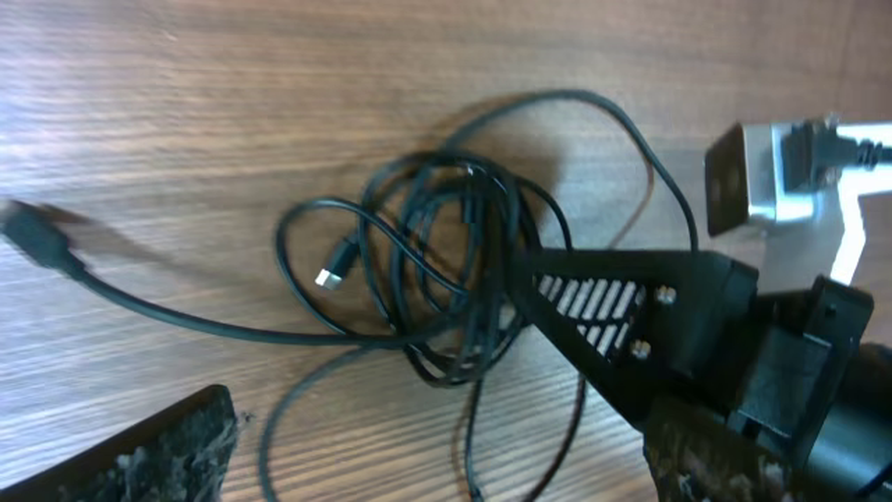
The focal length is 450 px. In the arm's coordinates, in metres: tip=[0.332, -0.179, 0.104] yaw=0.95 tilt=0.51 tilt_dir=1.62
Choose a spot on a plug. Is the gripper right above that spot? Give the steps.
Plug: at (344, 253)
Going straight down, the gripper lands at: (337, 290)
Offset right in the image ≈ 0.004 m
Offset up in the image ≈ 0.017 m
Image right, in the arm's axes = (cos(yaw), sin(yaw)) = (cos(0.95), sin(0.95)) = (0.582, 0.813)
Image up, in the arm's axes = (-sin(yaw), cos(yaw)) = (-0.813, 0.582)
Move = offset right × image right + offset up × image up = 0.004 × (0.582, 0.813) + 0.017 × (-0.813, 0.582) = (-0.011, 0.013) m
New position = tip + move = (0.332, -0.179) + (-0.011, 0.013) = (0.321, -0.166) m
Distance to move = √((-0.011)² + 0.013²) = 0.017 m
Lined up (within 0.02 m)? 0.017 < 0.02, so yes
